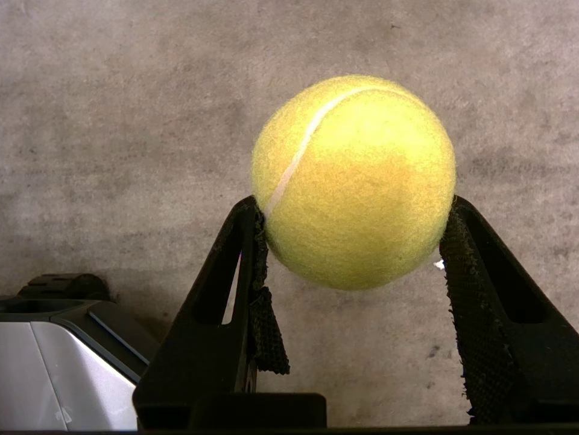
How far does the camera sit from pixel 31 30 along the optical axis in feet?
1.878

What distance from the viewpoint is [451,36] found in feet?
1.752

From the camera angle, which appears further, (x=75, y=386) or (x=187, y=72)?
(x=187, y=72)

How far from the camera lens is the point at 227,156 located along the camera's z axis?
56.2 cm

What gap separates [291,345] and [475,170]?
1.183ft

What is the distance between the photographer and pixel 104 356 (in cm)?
32.7

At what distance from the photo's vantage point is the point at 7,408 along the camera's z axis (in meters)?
0.324

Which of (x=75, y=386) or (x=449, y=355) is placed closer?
(x=75, y=386)

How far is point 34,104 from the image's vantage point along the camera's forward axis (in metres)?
0.575

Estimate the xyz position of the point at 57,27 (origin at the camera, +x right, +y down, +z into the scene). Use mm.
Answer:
(-325, -267, 570)

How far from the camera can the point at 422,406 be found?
1.786ft

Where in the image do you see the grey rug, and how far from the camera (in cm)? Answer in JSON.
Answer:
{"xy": [78, 120], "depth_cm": 57.3}

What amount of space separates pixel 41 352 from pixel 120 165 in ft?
1.015

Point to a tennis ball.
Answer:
[354,180]

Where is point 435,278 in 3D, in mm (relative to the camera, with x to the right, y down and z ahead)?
(209, 87, 547)

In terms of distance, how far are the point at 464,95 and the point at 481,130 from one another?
0.182 feet

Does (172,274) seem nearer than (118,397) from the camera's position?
No

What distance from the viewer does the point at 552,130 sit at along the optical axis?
528 millimetres

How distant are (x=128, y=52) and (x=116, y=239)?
264mm
